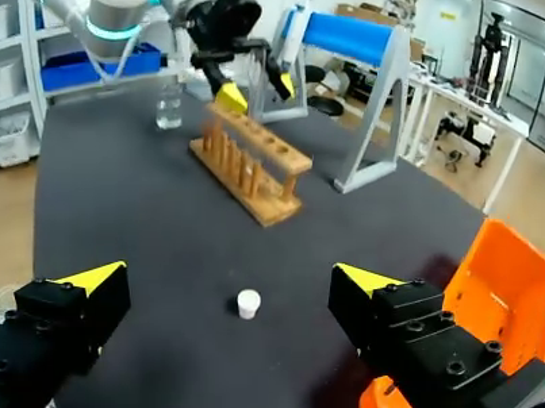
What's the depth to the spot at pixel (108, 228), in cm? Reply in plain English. The spot at pixel (108, 228) appears at a camera distance of 33.5 centimeters.
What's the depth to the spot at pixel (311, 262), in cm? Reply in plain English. The spot at pixel (311, 262) appears at a camera distance of 34.5 centimeters.
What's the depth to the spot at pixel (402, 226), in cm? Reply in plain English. The spot at pixel (402, 226) appears at a camera distance of 41.4 centimeters.
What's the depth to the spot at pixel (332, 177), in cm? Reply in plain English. The spot at pixel (332, 177) appears at a camera distance of 49.5 centimeters.
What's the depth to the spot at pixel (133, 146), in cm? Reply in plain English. The spot at pixel (133, 146) appears at a camera distance of 50.2 centimeters.
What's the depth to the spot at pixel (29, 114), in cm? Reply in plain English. The spot at pixel (29, 114) appears at a camera distance of 143.7 centimeters.
